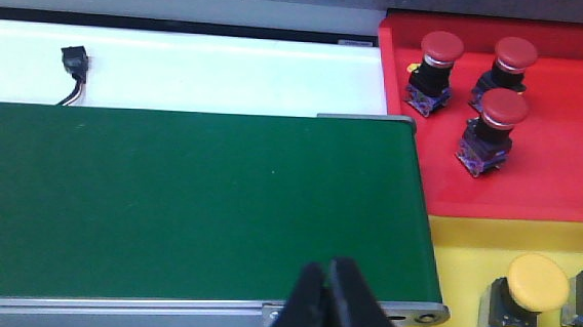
**Do you know how wide the yellow button at (539, 287) is? Reply in plain English.**
I'd say 1.5 inches.

**If I drew a straight line from the yellow button at (539, 287) to the red tray at (582, 159), how long would it be? Reply in plain English.**
roughly 8.5 inches

**Do you think the red tray at (582, 159) or the yellow button at (539, 287) is closer to the camera? Reply in plain English.**
Should be the yellow button.

